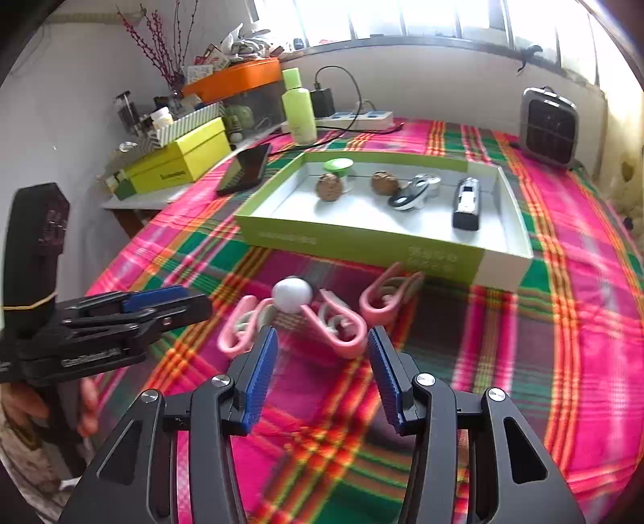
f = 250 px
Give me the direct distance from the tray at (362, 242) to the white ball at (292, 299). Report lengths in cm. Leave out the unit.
6
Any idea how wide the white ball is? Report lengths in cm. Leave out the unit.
3
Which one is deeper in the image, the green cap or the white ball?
green cap
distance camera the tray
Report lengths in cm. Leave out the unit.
17
